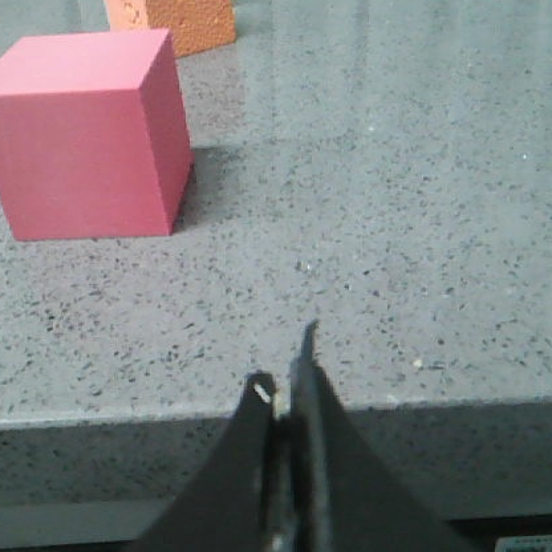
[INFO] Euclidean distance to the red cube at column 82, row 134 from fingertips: 14.8 cm
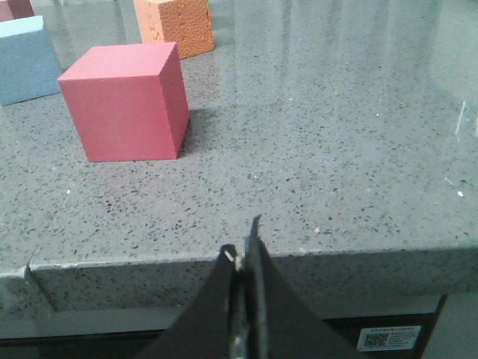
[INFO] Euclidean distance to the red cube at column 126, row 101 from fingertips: 14.9 cm
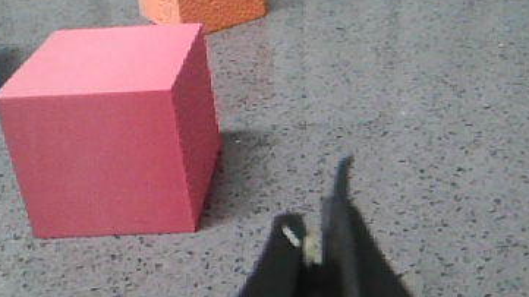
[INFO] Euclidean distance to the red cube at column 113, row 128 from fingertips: 15.0 cm
